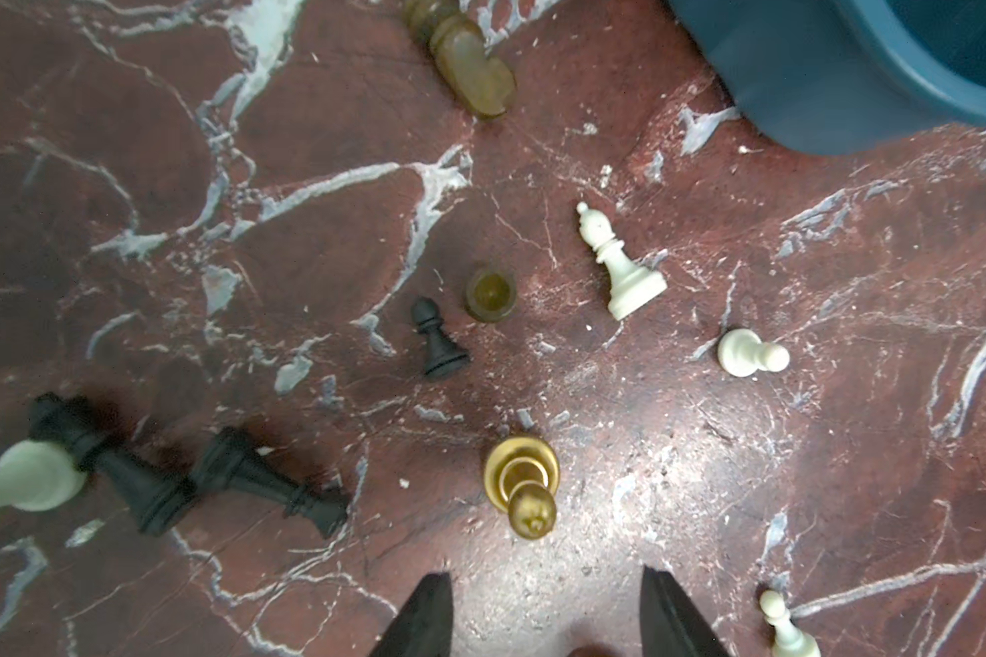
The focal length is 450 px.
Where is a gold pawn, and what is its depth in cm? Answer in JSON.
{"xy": [522, 467], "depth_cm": 14.2}
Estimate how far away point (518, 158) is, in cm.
14.8
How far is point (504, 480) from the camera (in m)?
0.14
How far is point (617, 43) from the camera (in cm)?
15.1
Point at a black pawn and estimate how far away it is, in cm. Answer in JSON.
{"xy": [446, 356], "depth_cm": 13.4}
